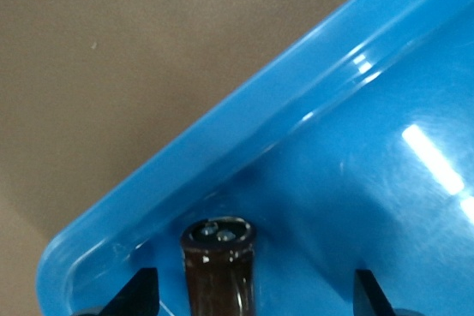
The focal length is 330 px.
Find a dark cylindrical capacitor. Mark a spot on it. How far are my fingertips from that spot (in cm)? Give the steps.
Where the fingertips would meet: pixel (256, 287), depth ~ 16.4 cm
Dark cylindrical capacitor: pixel (218, 244), depth ~ 12.2 cm
Forward = object depth - fingertip depth = 12.2 - 16.4 = -4.2 cm
Right of the fingertips ~ -1.1 cm
Down from the fingertips ~ -3.2 cm
Total distance = sqrt(forward**2 + right**2 + down**2) = sqrt((-4.2)**2 + (-1.1)**2 + (-3.2)**2) = 5.4 cm
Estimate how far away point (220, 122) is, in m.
0.104
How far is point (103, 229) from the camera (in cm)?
11.9
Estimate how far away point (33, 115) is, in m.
0.144
